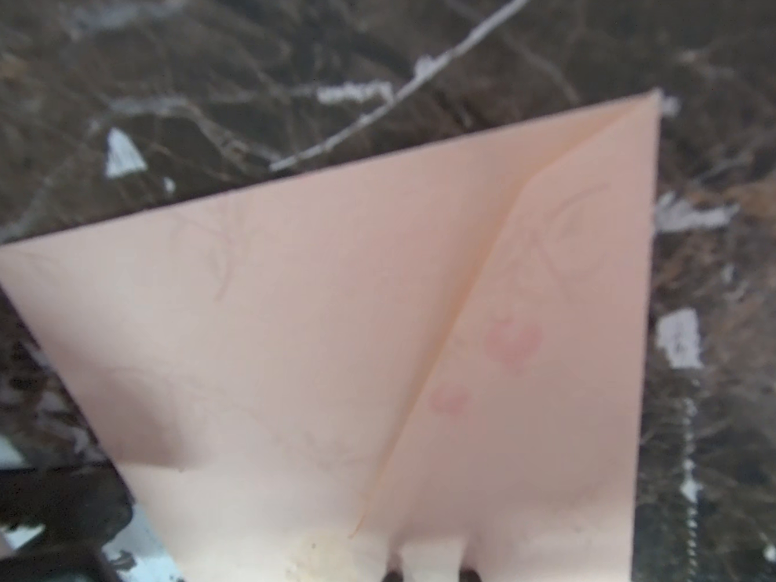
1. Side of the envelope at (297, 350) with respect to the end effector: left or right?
left
